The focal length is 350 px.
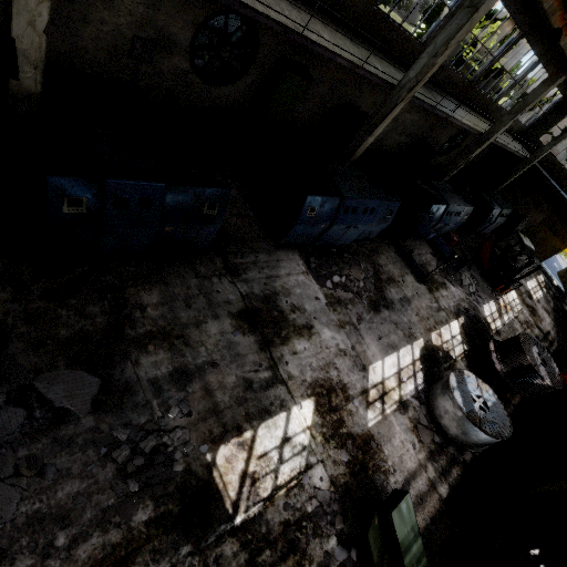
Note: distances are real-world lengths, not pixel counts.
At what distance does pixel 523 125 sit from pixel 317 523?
30.6 m

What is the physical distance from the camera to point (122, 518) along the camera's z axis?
15.8 feet

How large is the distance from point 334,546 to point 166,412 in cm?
391

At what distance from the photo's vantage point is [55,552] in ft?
14.1

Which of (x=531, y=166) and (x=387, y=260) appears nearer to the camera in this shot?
(x=387, y=260)

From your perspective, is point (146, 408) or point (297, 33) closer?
point (146, 408)

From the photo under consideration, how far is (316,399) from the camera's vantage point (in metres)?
7.94

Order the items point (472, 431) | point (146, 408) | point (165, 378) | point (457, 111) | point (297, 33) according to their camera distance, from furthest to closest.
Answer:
point (457, 111) → point (472, 431) → point (297, 33) → point (165, 378) → point (146, 408)

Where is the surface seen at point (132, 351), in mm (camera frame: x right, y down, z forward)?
(-2683, 1228, 6208)

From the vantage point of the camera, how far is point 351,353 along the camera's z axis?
31.1 ft

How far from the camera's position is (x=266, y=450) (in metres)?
6.59

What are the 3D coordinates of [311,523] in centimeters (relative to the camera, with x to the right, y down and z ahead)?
(50, 437, 630)

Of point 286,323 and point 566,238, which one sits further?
point 566,238

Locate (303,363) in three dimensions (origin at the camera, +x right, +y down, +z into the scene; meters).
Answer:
(0.47, 1.93, 8.33)

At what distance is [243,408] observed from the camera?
6.81 m

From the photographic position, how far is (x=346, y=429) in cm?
795

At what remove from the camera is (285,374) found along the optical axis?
7831 mm

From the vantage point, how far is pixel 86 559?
440cm

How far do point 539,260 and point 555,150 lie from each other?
970 cm

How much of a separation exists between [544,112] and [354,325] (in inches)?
1056

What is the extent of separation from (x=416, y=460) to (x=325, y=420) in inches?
113

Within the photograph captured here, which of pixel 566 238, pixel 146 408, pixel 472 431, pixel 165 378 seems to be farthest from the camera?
pixel 566 238

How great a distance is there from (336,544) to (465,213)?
54.0 feet
